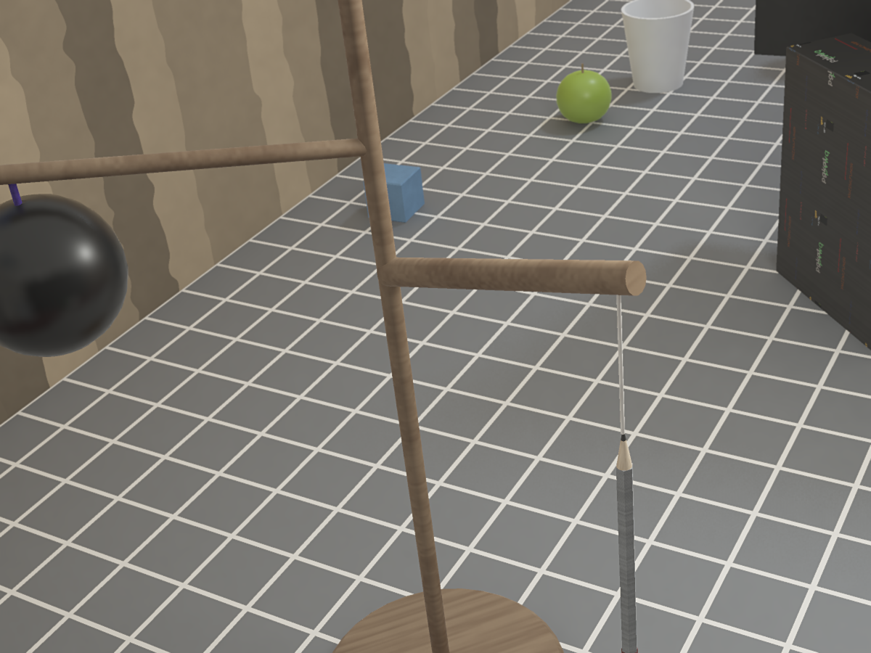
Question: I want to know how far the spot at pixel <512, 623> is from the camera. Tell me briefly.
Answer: Around 28.5in.

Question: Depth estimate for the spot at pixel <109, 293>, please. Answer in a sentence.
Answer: The spot at pixel <109, 293> sits about 19.6in away.

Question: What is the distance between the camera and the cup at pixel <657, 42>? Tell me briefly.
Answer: Around 54.8in.

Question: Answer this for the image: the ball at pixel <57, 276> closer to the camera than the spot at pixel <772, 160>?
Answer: yes

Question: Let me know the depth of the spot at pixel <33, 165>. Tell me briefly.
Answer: Estimated at 19.1in.

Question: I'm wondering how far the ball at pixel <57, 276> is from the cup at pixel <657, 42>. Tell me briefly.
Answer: About 40.8in apart.

